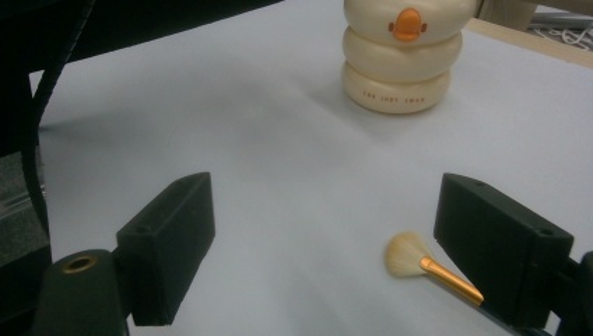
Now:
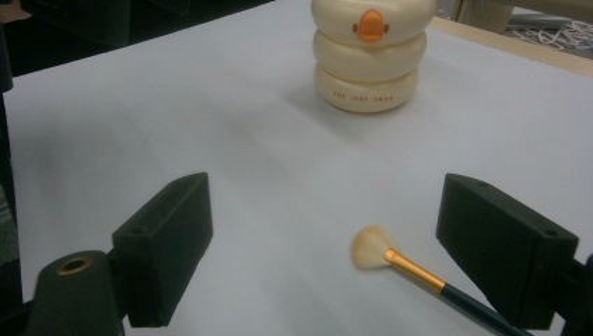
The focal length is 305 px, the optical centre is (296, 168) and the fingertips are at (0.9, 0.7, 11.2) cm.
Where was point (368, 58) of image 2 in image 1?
[402, 57]
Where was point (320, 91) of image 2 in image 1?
[349, 91]
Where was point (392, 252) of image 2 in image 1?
[428, 261]
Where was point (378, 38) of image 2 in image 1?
[414, 38]
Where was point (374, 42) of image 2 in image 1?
[409, 42]
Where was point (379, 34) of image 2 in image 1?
[416, 33]
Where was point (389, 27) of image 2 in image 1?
[427, 26]
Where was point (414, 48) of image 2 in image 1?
[449, 49]
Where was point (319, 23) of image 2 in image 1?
[352, 20]
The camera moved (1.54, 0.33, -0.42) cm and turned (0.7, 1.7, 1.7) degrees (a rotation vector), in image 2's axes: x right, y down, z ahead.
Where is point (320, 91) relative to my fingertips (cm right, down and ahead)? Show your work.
Same point in image 1: (349, 91)
Lens distortion: small
Without the rotation = (349, 91) rotated by (-0.7, -1.7, -1.7) degrees = (337, 94)
Disparity in x = 337 - 320 = 17 px
Pixels from centre = 337 - 296 = 41 px
Depth = (focal length * move right - pixels from centre * move ahead) / disparity = (305 * 1.54 - 41 * (-0.42)) / 17 = (469.7 - (-17.22)) / 17 = 486.92 / 17 = 28.6 cm
Right of the camera = (x - centre x) * depth / focal length = (320 - 296) * 28.6 / 305 = 2.3 cm
Down from the camera = (y - centre y) * depth / focal length = (91 - 168) * 28.6 / 305 = -7.2 cm
From the fingertips = (right, down, depth) - fingertips = (2.3, -7.2, 28.6) - (0.9, 0.7, 11.2) = (1.4, -7.9, 17.4) cm
Between the fingers? no
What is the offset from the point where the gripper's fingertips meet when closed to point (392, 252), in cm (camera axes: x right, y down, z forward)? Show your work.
Same point in image 1: (428, 261)
Lens distortion: small
Without the rotation = (428, 261) rotated by (-0.7, -1.7, -1.7) degrees = (421, 260)
Disparity in x = 421 - 392 = 29 px
Pixels from centre = 421 - 296 = 125 px
Depth = (focal length * move right - pixels from centre * move ahead) / disparity = (305 * 1.54 - 125 * (-0.42)) / 29 = (469.7 - (-52.5)) / 29 = 522.2 / 29 = 18.0 cm
Right of the camera = (x - centre x) * depth / focal length = (392 - 296) * 18.0 / 305 = 5.7 cm
Down from the camera = (y - centre y) * depth / focal length = (252 - 168) * 18.0 / 305 = 5.0 cm
From the fingertips = (right, down, depth) - fingertips = (5.7, 5.0, 18.0) - (0.9, 0.7, 11.2) = (4.8, 4.3, 6.8) cm
Between the fingers? no
